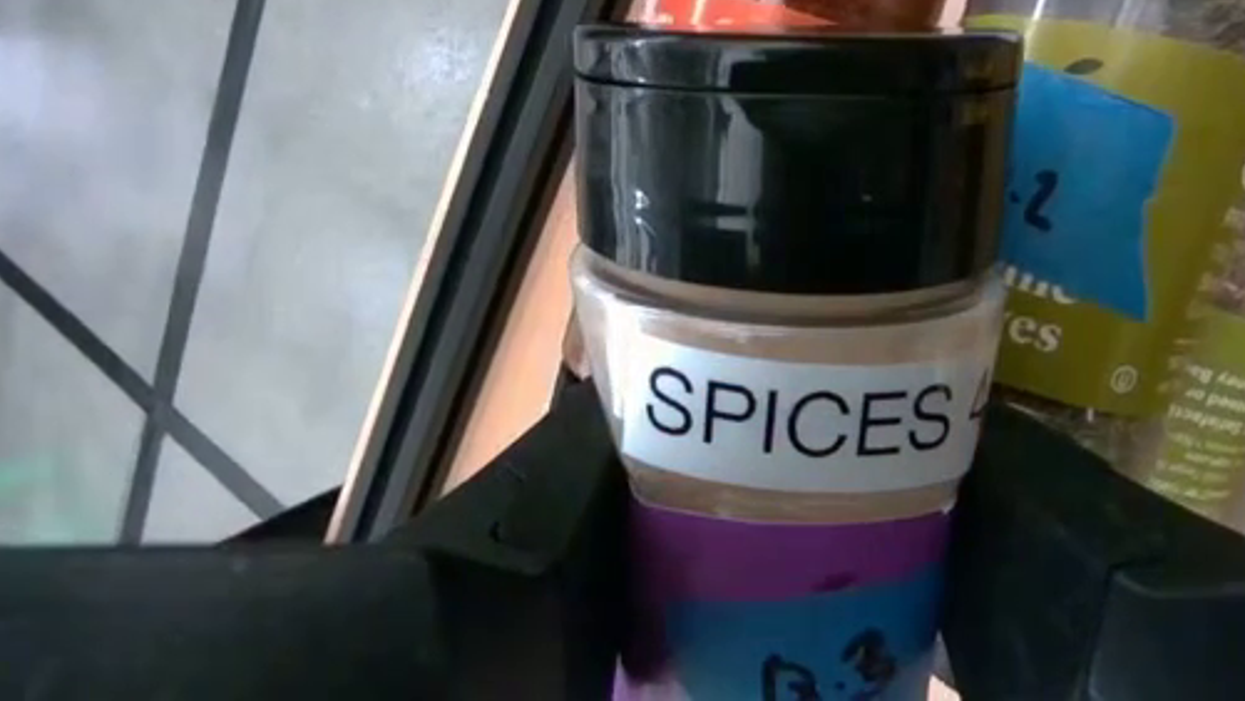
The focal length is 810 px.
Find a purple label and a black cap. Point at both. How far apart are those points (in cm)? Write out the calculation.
Purple label: pixel (784, 610), depth ≈ 7.2 cm
Black cap: pixel (796, 152), depth ≈ 6.1 cm
Offset in the image plane ≈ 3.9 cm
Depth offset = 7.2 - 6.1 = 1.1 cm
Straight-line distance = sqrt(offset in the image plane^2 + depth offset^2) = sqrt(3.9^2 + 1.1^2) = 4.1 cm
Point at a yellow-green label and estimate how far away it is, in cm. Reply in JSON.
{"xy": [1139, 165], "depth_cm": 9.3}
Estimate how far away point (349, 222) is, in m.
1.445
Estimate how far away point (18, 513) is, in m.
2.117
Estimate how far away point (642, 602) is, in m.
0.077
